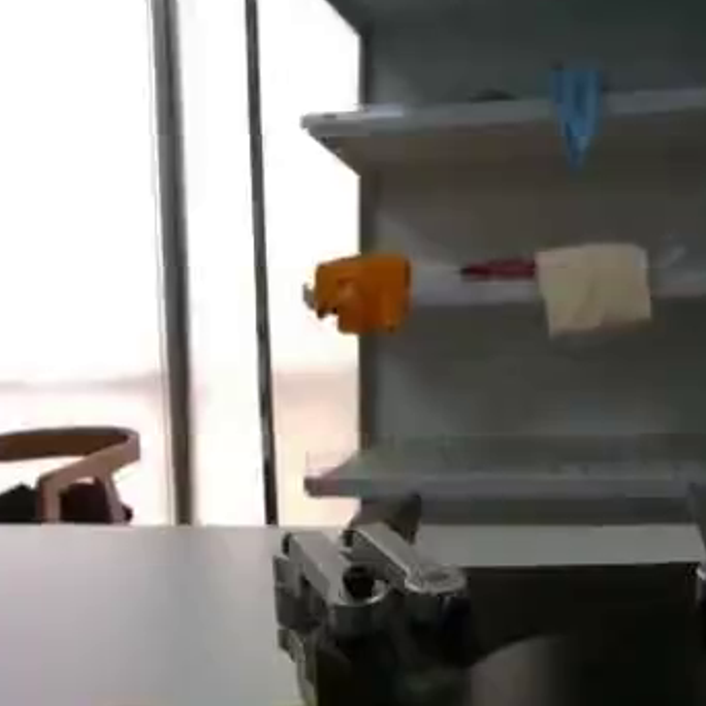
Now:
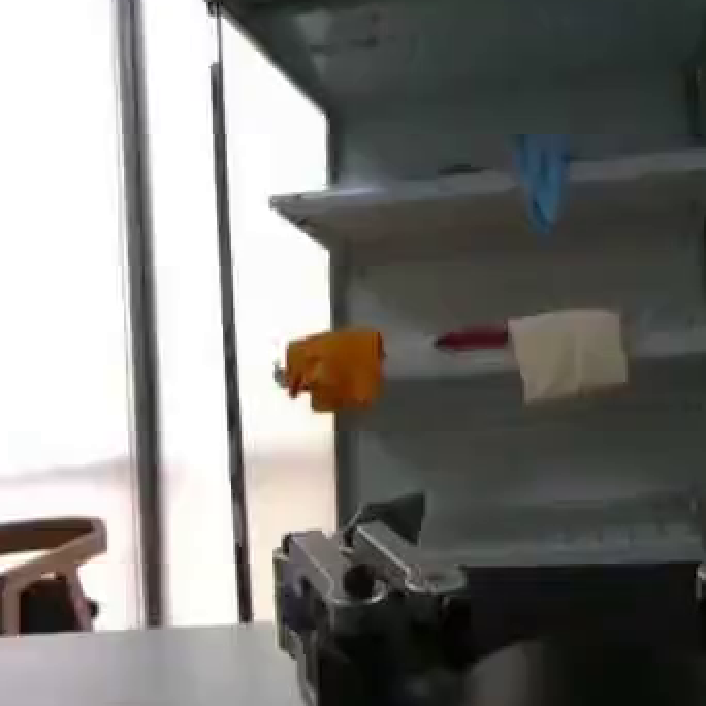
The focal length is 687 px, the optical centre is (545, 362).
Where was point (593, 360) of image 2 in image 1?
[618, 297]
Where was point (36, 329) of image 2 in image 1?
[70, 241]
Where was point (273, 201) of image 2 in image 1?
[304, 121]
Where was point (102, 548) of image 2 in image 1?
[135, 456]
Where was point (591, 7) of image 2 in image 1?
out of view
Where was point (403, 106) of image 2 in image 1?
[438, 26]
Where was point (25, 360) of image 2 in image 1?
[60, 271]
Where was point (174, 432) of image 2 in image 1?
[204, 348]
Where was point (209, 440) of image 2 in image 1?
[237, 358]
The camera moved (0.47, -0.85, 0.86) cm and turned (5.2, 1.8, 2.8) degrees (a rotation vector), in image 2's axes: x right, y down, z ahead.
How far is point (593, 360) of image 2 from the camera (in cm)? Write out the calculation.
Match in image 1: (618, 297)
Lens distortion: small
With the camera's turn undone = (618, 297) rotated by (-5.2, -1.8, -2.8) degrees = (594, 357)
Disparity in y = 357 − 360 = -3 px, too small to triangulate
Estimated depth ≈ 121.7 cm
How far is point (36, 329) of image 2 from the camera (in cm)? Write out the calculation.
Match in image 1: (70, 241)
Lens distortion: too large to triangulate
Estimated depth ≈ 201.7 cm
